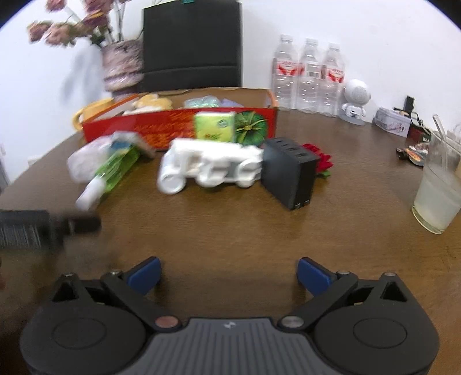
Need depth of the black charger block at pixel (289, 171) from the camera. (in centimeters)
About 19.1 cm from the camera.
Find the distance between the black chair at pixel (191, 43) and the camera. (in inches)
Depth: 15.5 in.
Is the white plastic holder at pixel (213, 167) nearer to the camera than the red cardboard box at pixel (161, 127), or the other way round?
the white plastic holder
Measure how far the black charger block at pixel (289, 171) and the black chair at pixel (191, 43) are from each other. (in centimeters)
Best guess: 43.7 cm.
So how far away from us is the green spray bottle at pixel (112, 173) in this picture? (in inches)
9.1 in, roughly.
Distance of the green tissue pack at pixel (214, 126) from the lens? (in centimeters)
It's 25.8 cm away.
